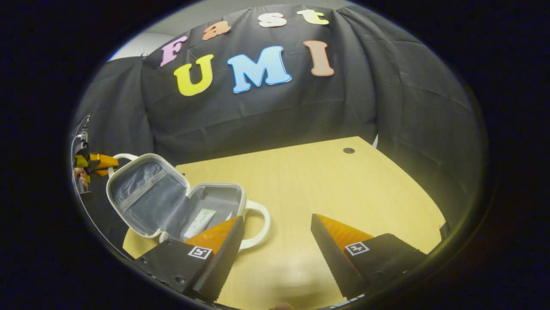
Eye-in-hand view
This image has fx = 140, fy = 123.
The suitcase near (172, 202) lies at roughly two hundred ninety-nine millimetres from the camera.
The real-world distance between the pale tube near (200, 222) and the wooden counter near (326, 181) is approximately four hundred nineteen millimetres.
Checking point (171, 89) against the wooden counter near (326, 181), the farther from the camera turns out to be point (171, 89).
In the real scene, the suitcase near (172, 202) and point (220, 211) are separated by one hundred fifty-seven millimetres, point to point.
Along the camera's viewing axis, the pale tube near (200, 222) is three hundred seven millimetres out.
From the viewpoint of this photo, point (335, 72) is six hundred two millimetres away.
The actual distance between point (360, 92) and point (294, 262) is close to nine hundred fifty-four millimetres.
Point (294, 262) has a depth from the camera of two hundred fourteen millimetres.
